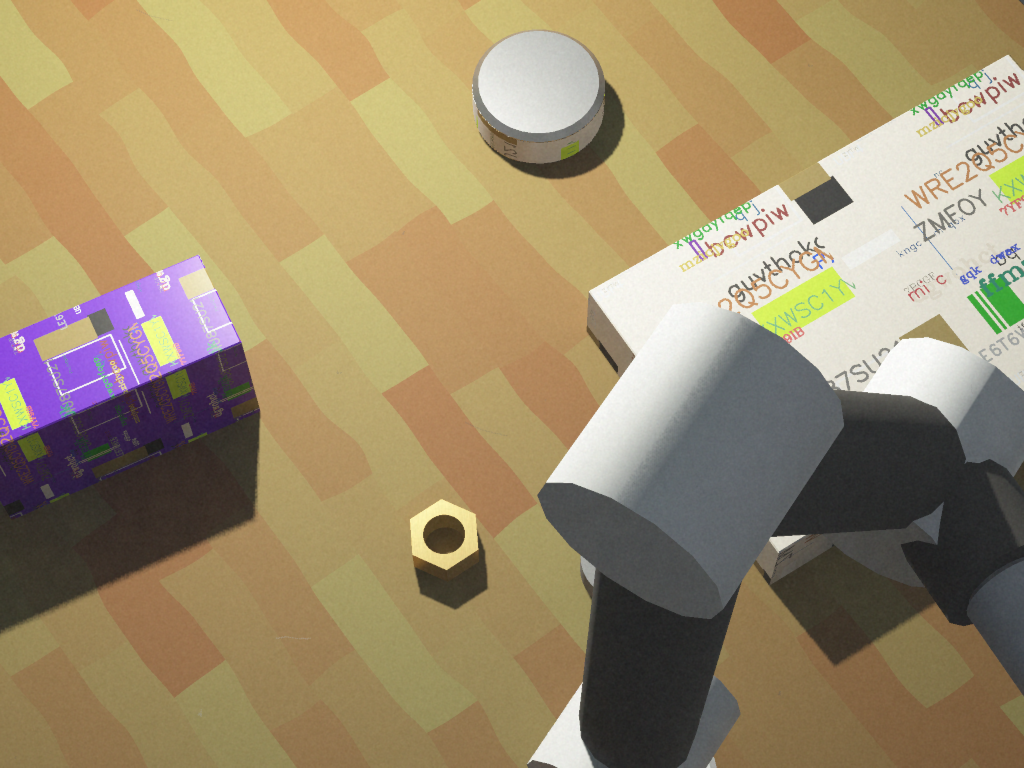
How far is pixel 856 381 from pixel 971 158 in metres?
0.171

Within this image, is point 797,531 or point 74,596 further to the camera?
point 74,596

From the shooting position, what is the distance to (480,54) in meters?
1.427

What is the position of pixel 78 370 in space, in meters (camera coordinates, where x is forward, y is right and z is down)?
(1.224, -0.246, -0.008)

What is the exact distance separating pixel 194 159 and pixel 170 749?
390mm

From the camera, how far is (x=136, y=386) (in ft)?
4.002

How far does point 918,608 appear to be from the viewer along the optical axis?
4.139ft

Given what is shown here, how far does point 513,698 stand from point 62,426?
0.299m

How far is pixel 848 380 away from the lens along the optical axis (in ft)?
4.146

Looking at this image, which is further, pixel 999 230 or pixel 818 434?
pixel 999 230

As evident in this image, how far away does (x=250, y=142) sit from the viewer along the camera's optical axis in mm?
1400

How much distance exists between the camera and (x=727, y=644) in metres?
1.253

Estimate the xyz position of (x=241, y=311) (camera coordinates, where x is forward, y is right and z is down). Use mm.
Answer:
(1348, -169, -45)

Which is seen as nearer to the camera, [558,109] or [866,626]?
[866,626]

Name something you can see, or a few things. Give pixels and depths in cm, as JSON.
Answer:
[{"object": "nut", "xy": [438, 520], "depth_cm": 127.4}]

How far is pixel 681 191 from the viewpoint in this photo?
138.2 cm

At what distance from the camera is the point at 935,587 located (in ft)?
3.060

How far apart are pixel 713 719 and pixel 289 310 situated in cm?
41.3
